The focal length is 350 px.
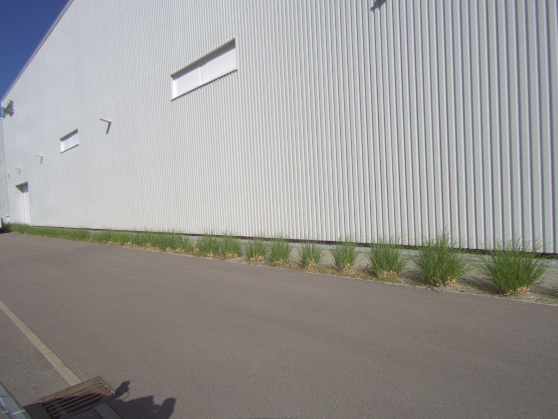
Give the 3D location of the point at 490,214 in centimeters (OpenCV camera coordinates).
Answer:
(401, 9, 675)

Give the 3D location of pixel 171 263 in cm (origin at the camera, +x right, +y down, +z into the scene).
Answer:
(-268, 129, 857)

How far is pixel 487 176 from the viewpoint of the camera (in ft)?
22.3

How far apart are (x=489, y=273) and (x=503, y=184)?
2.69 meters

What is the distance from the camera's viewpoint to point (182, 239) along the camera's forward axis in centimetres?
996

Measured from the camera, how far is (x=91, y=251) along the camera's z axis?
12.0 m

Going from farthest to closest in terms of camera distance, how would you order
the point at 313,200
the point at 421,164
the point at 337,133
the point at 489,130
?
the point at 313,200, the point at 337,133, the point at 421,164, the point at 489,130

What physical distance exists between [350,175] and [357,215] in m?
0.99

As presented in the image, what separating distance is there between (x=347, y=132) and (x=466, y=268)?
15.4ft

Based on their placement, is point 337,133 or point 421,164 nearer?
point 421,164

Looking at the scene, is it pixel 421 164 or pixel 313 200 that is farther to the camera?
pixel 313 200

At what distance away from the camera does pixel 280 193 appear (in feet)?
34.1

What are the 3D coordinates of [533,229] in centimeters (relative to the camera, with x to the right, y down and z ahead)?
(452, 35, 636)

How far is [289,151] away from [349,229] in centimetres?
285

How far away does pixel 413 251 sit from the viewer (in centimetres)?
543

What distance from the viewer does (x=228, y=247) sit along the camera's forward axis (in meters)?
8.42

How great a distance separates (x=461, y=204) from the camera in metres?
7.14

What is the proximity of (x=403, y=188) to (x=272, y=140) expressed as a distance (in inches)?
167

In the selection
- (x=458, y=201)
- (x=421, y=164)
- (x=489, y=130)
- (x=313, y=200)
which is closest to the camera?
(x=489, y=130)

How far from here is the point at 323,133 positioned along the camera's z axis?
9233 millimetres

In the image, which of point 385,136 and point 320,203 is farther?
point 320,203

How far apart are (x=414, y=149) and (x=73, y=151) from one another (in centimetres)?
2326

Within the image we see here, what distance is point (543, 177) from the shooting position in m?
6.28
